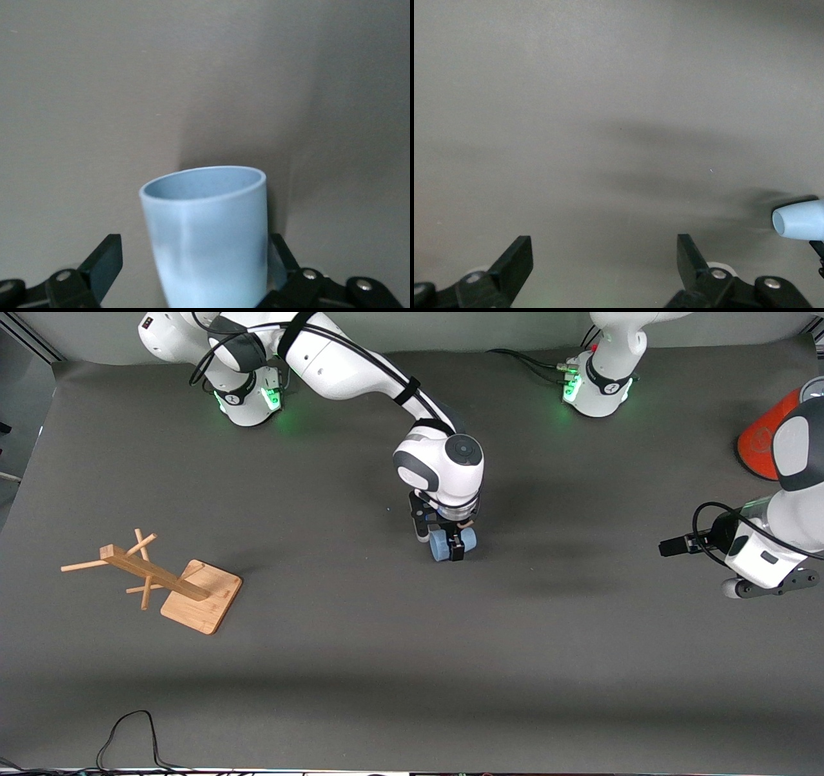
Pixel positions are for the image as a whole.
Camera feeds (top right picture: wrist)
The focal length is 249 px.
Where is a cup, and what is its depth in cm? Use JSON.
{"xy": [801, 220], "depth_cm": 45.8}
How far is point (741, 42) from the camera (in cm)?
39.6
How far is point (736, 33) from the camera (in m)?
0.392
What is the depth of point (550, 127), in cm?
43.4
